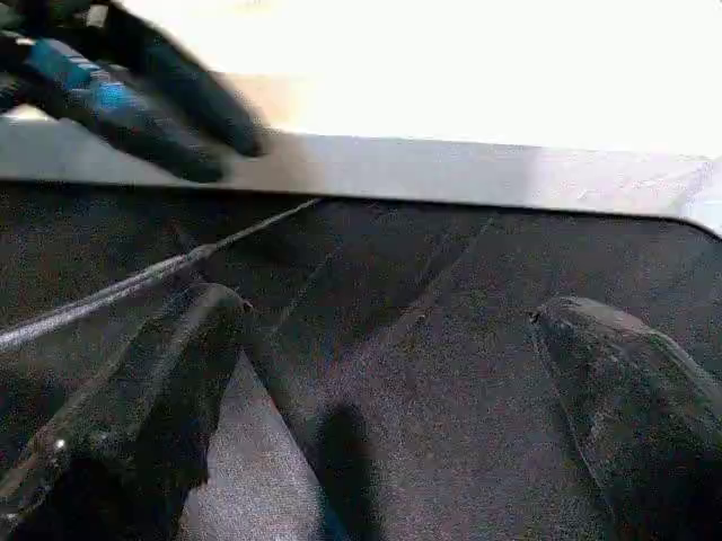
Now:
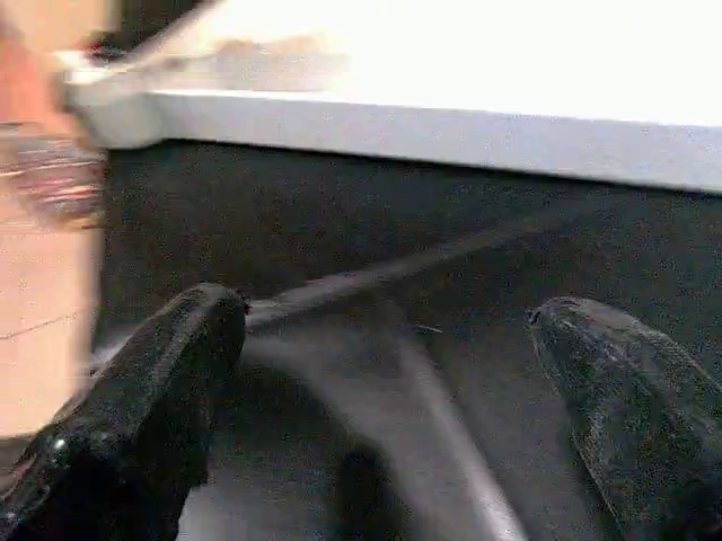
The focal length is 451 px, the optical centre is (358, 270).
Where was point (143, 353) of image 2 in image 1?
on the gripper
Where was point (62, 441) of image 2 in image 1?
on the gripper
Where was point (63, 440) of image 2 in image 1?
on the gripper
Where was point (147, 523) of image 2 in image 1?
on the gripper
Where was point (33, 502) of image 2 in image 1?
on the gripper
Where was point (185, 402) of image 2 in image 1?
on the gripper
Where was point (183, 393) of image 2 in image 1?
on the gripper
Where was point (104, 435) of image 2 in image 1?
on the gripper
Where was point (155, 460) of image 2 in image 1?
on the gripper
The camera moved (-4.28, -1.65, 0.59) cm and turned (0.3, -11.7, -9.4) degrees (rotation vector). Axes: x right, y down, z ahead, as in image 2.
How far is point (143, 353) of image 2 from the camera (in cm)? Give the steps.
In image 1: it moves with the camera, so can't triangulate
Estimated depth ≈ 7.0 cm
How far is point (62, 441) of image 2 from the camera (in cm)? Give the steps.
In image 1: it moves with the camera, so can't triangulate
Estimated depth ≈ 5.3 cm
